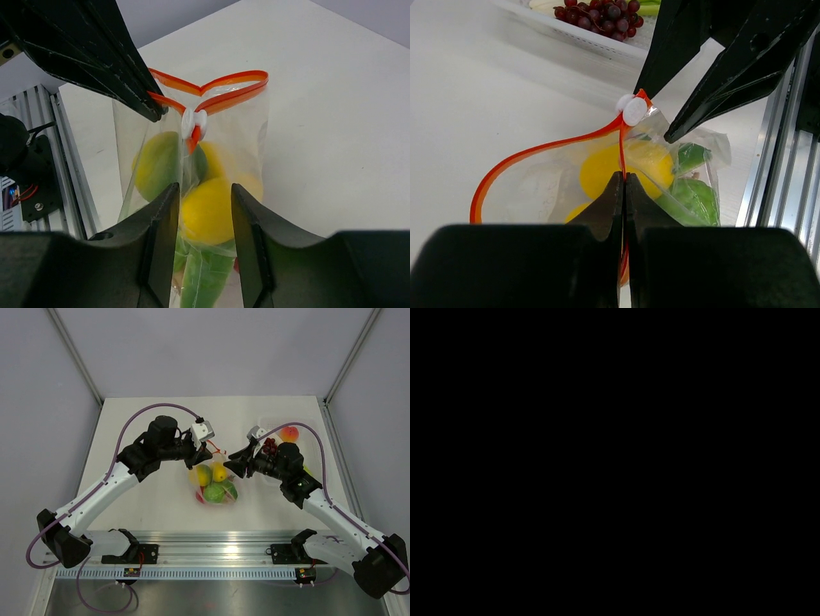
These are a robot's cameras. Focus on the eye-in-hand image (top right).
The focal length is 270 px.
Advance the TCP 1 cm along its approach direction: would it remain short of the white slider at 630,109? Write 1 for yes and 0 for no. 1
Hey, is the hand aimed at the white slider at 630,109 to within about 1 cm? Write 1 for yes and 0 for no. 0
